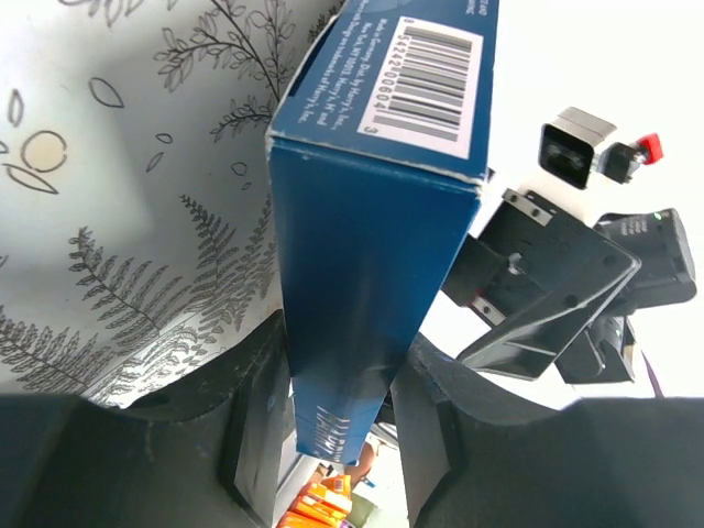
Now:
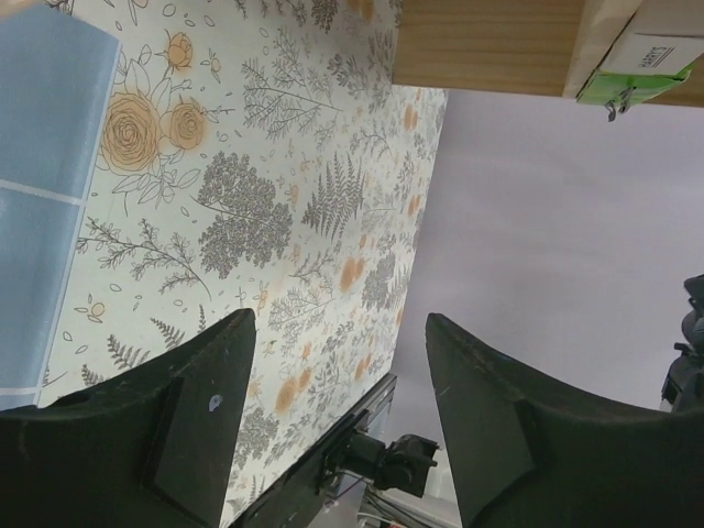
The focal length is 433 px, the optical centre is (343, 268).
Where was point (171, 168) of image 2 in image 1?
out of view
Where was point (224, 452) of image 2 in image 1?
on the gripper
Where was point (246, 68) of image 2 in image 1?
out of view
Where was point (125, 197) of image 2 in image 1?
out of view
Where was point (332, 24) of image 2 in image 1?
out of view
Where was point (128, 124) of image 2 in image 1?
out of view
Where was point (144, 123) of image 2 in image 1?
out of view
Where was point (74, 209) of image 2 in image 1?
out of view
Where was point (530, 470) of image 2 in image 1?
on the gripper
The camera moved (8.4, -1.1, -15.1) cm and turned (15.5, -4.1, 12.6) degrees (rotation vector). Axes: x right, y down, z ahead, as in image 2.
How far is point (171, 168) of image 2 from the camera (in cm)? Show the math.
Same point in image 1: out of view, so can't triangulate
Depth by eye ≈ 24.9 cm
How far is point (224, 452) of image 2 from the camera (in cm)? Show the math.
Same point in image 1: it moves with the camera, so can't triangulate
Depth by eye ≈ 11.4 cm
